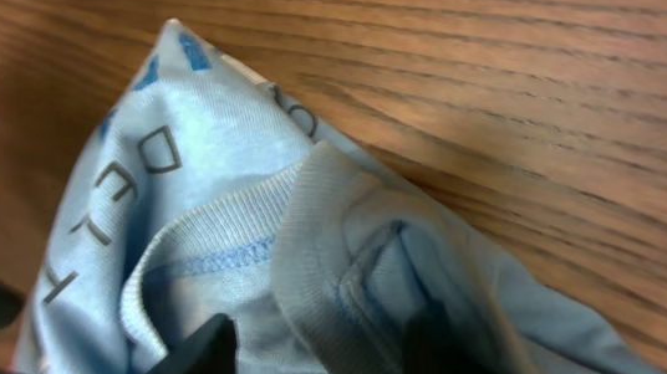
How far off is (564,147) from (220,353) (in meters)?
0.115

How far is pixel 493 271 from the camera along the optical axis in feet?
0.413

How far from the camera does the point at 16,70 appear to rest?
20.2 cm

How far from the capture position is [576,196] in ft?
0.413

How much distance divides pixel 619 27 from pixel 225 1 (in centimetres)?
13.8

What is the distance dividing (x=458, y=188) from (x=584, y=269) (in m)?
0.044

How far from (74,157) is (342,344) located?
166 mm

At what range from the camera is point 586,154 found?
0.410 feet

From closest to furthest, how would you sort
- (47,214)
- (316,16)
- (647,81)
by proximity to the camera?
(647,81)
(316,16)
(47,214)

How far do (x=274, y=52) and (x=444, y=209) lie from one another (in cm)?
8.7

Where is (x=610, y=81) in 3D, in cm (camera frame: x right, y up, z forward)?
(8.2, 3.2, 12.2)

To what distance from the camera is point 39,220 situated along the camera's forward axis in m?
0.200

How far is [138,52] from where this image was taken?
6.97 inches

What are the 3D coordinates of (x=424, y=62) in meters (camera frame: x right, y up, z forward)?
(0.031, 0.043, 0.139)

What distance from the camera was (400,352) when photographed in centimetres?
10.0

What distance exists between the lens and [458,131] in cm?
13.6

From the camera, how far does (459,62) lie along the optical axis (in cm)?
13.5

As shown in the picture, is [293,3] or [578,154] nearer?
[578,154]

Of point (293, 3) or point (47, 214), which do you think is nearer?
point (293, 3)

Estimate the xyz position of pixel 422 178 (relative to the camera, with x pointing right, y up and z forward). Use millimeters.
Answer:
(30, 3, 140)

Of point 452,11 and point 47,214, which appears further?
point 47,214

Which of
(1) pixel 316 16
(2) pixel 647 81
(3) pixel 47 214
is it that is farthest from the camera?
(3) pixel 47 214
